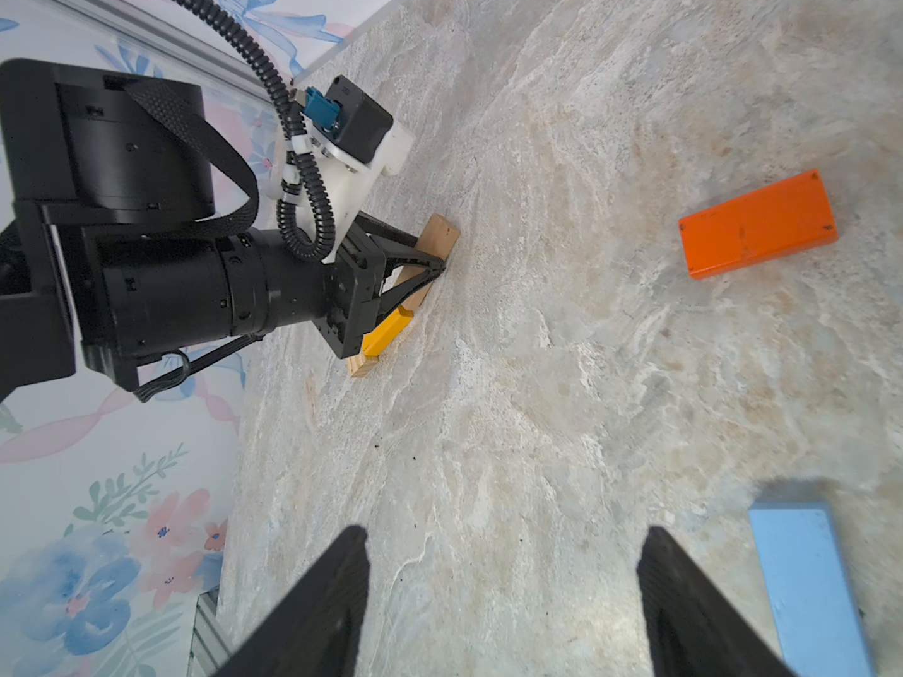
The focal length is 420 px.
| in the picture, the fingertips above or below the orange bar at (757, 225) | below |
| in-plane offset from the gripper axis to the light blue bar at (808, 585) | 11.9 cm right, 7.9 cm down |
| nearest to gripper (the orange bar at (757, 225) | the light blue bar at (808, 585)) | the light blue bar |
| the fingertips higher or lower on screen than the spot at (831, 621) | higher |
